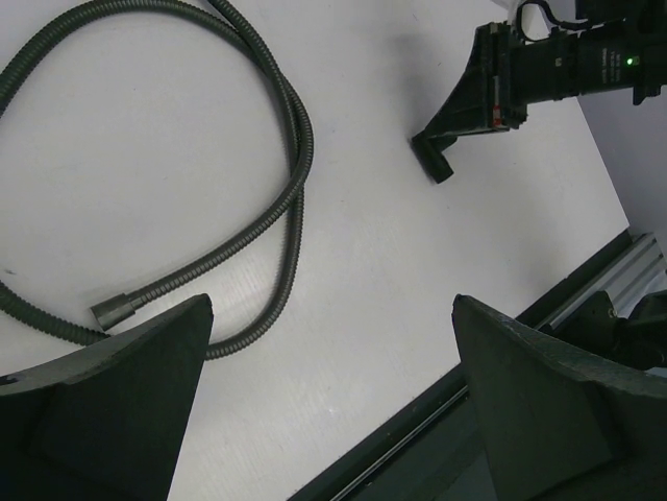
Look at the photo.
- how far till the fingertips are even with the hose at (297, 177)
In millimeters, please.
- 226 mm
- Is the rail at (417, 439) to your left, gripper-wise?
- no
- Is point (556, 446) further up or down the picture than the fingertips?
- down
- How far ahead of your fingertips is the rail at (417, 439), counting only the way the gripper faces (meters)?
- 0.040 m
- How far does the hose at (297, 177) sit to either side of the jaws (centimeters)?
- 3.6 cm to the left
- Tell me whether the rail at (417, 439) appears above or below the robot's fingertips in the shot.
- below
